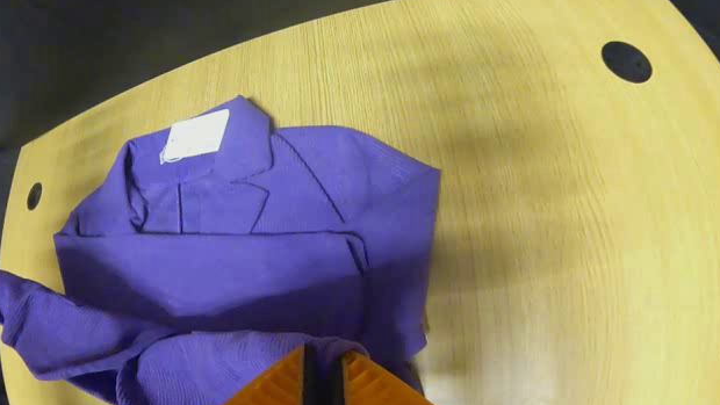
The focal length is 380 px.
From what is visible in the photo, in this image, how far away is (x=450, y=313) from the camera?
253mm

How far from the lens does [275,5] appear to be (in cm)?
32.8

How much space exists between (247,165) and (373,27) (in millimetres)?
211

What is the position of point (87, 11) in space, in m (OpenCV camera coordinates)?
(-0.253, -0.211, 0.241)

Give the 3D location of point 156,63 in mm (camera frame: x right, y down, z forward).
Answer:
(-252, -201, 391)

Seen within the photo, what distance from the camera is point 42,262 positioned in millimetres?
400

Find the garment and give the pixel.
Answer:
[250, 254]

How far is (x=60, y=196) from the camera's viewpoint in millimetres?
428

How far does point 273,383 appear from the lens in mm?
109

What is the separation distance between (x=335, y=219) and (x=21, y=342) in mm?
271

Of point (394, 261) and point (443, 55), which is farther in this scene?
point (443, 55)

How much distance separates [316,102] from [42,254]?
0.478 metres

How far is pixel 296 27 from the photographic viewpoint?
386 millimetres

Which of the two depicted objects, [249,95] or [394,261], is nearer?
[394,261]

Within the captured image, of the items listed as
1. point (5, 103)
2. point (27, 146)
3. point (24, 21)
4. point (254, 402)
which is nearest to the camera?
point (254, 402)

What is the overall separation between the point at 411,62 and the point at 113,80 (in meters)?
0.388

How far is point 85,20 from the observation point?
0.832 ft

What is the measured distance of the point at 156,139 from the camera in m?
0.379
